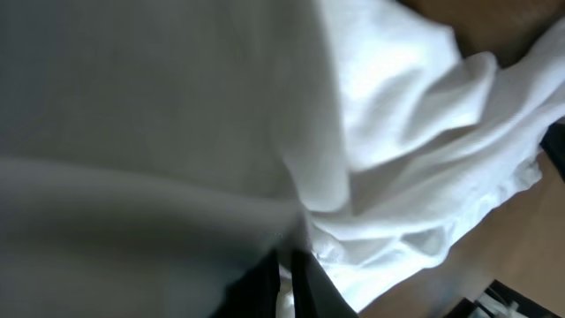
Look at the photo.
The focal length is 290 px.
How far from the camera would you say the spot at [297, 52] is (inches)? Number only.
3.2
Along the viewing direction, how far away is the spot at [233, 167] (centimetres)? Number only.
8.4
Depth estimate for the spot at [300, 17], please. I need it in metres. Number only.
0.076
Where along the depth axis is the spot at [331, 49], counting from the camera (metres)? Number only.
0.085
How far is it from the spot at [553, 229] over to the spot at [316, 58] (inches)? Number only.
35.7
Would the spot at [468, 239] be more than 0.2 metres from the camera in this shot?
Yes.
